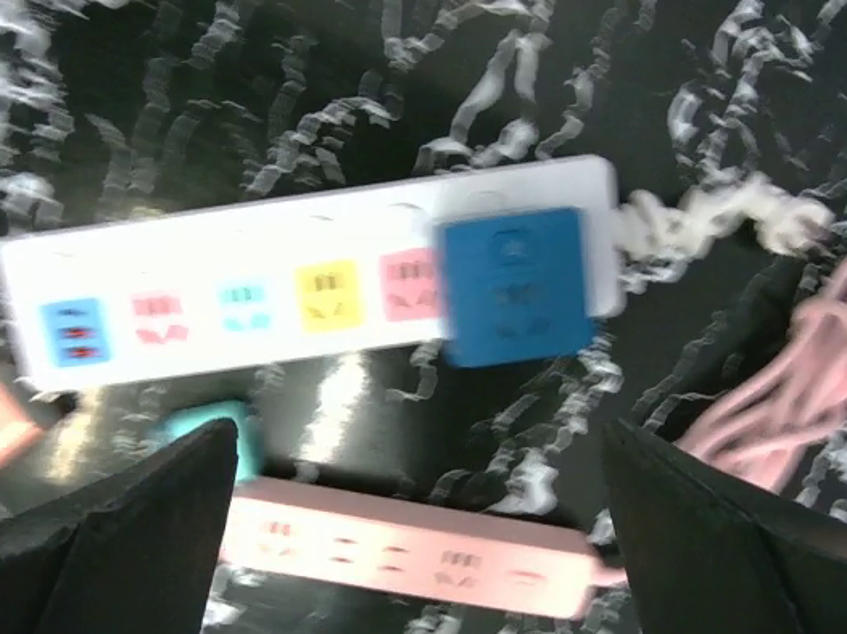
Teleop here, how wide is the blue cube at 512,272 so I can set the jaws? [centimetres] That'd be about 5.7 centimeters.
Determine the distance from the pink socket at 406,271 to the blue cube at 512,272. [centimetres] Roughly 7.3 centimeters in a straight line.
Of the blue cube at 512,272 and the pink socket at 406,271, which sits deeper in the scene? The pink socket is more distant.
